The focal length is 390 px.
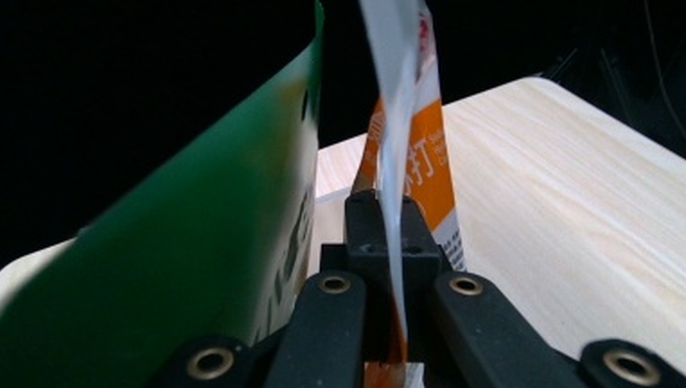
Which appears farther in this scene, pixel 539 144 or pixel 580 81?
pixel 580 81

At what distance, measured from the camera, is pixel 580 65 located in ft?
3.95

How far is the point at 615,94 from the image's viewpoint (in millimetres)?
1166

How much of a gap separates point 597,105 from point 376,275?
142.4cm

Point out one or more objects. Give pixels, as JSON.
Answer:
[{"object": "green bag", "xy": [227, 264]}, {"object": "thin pouch", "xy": [424, 160]}]

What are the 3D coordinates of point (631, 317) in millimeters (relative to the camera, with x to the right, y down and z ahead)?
(179, 77, 245)

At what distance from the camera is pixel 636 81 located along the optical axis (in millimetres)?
1128

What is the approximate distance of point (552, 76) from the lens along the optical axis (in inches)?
48.21

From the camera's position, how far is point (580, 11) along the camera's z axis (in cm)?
111.2

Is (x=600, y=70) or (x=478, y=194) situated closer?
(x=478, y=194)

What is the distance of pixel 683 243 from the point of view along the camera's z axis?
275 millimetres

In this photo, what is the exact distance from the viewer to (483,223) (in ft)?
1.03

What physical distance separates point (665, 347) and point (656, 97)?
3.856 feet

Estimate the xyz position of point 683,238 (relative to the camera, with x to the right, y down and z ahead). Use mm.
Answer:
(240, 31, 277)

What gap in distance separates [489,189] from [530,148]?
0.07 metres

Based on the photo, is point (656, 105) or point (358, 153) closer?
point (358, 153)

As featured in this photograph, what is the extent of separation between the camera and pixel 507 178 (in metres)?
0.34
